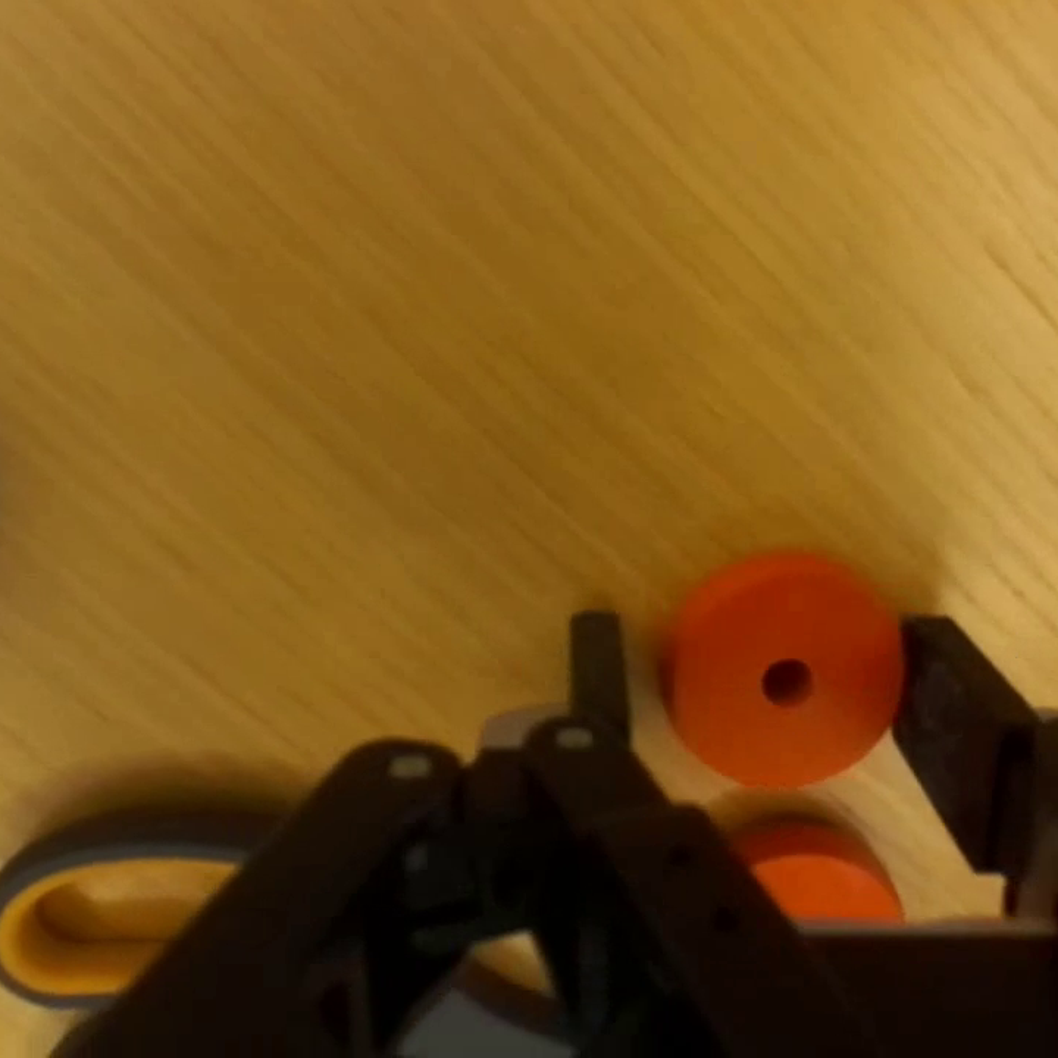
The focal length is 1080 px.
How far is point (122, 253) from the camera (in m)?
0.148
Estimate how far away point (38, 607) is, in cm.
16.2
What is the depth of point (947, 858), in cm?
18.0
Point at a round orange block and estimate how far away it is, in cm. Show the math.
Location: (781, 663)
Edges: (663, 670), (902, 670)
Span in the image = 902 - 663 = 239 px
Actual span: about 3.6 cm
Distance = focal length * actual span / span in the image = 1080 * 3.6 / 239 = 16.3 cm
